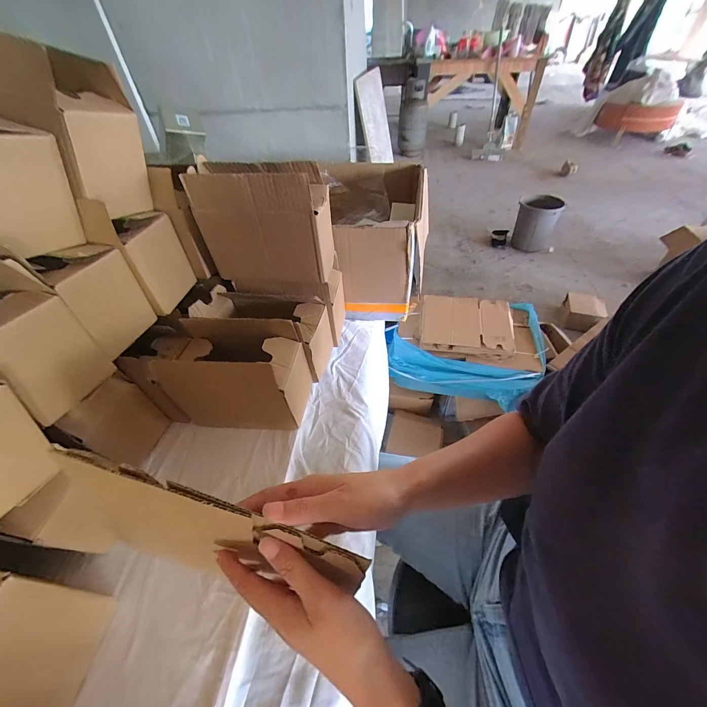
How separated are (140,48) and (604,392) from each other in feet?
4.284

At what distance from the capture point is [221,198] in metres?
0.409

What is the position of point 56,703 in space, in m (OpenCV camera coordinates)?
(-0.288, 0.339, 0.303)

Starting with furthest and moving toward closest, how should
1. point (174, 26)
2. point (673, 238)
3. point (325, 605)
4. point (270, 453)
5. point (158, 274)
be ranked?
point (673, 238)
point (174, 26)
point (270, 453)
point (158, 274)
point (325, 605)

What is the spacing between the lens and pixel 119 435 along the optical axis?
419mm

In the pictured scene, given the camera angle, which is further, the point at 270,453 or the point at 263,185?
the point at 270,453

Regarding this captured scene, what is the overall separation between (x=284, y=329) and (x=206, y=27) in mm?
819

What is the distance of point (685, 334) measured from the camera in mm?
186

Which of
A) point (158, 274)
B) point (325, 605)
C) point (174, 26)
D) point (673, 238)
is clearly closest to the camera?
point (325, 605)

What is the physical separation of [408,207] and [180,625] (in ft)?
2.617

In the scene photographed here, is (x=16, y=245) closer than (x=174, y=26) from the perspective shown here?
Yes

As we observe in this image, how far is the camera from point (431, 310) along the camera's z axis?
99.5 cm

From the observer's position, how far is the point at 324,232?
1.682ft

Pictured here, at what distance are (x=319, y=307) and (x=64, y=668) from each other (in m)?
0.499

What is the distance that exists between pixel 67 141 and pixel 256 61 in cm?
69.8

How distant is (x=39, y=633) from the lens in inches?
11.00

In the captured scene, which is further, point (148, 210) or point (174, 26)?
point (174, 26)

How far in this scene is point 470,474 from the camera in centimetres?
29.6

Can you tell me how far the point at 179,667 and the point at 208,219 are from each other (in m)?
0.528

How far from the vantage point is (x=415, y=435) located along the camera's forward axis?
109.9 cm

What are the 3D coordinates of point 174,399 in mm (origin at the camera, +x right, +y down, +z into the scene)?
(-266, 69, 466)

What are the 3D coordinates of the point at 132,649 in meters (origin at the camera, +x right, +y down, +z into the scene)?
(-0.243, 0.325, 0.344)

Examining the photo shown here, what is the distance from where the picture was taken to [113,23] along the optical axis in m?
0.790
